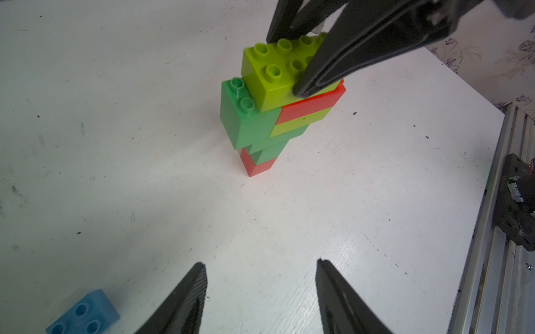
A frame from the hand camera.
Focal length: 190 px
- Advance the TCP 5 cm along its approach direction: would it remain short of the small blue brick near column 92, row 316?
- no
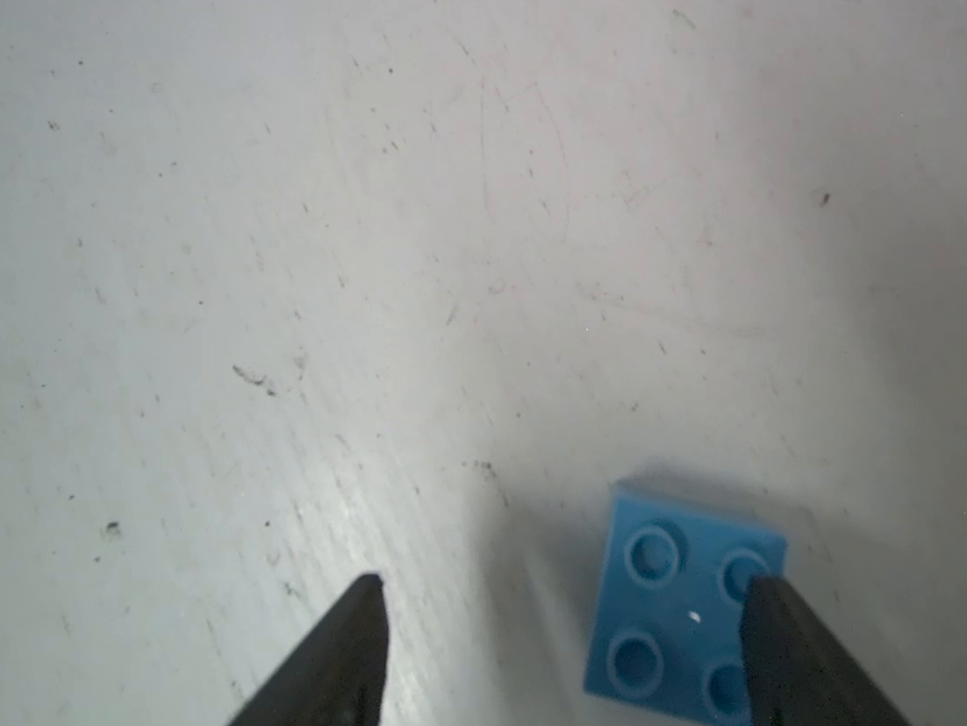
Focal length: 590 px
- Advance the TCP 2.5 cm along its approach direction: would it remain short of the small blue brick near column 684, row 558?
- no
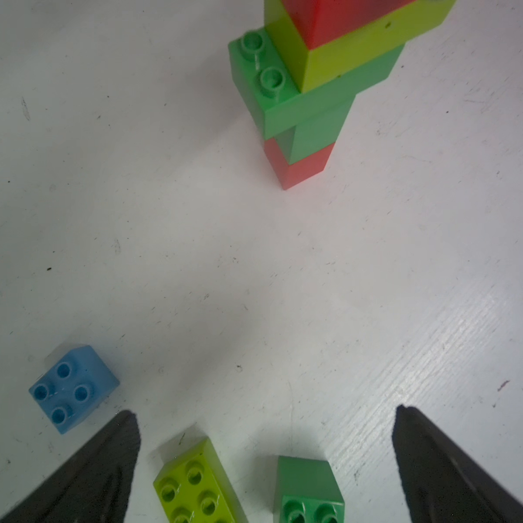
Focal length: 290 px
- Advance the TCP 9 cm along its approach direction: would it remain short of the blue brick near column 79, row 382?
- no
